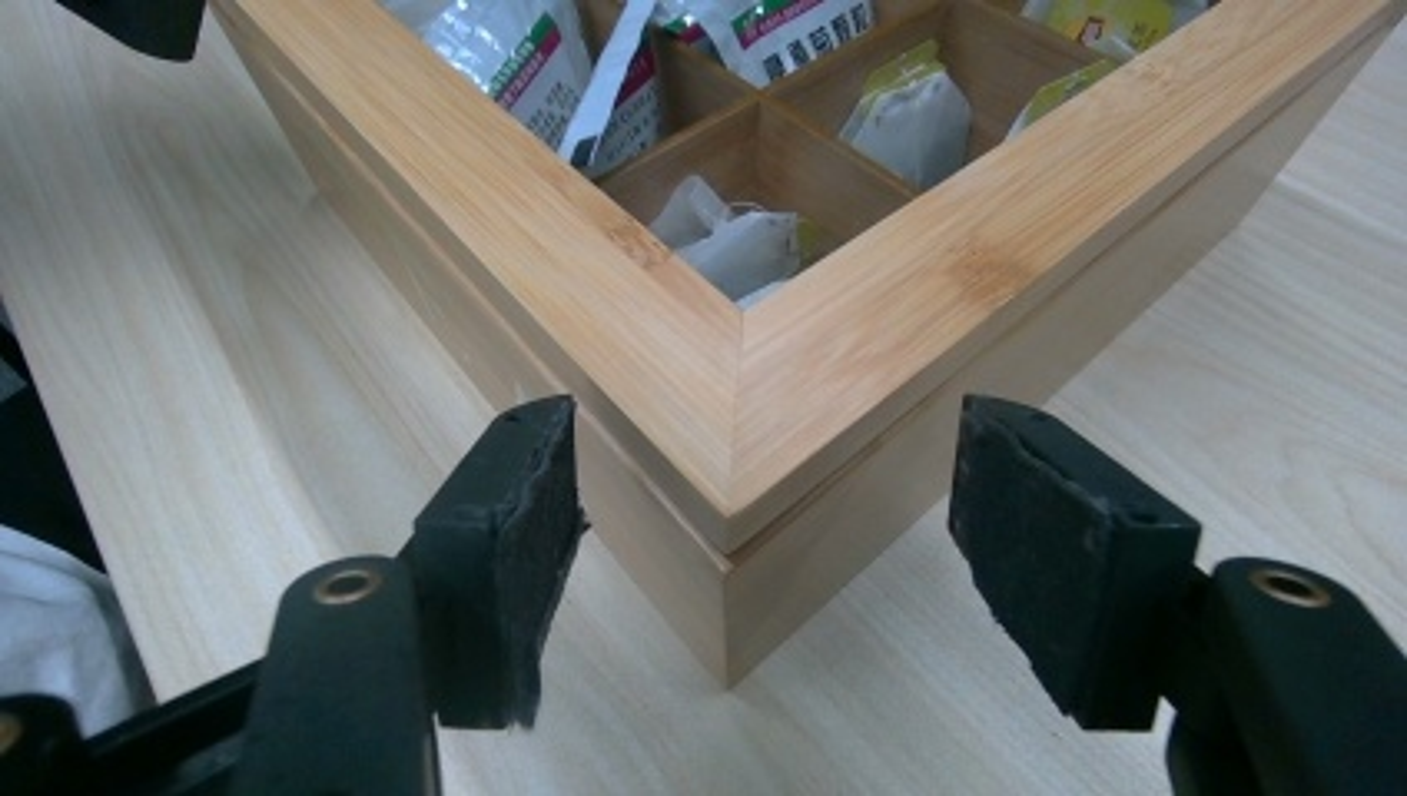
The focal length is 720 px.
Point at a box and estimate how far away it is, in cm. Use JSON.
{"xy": [768, 412], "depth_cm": 9.5}
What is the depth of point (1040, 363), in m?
0.158
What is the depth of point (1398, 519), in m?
0.181
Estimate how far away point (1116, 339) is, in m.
0.214
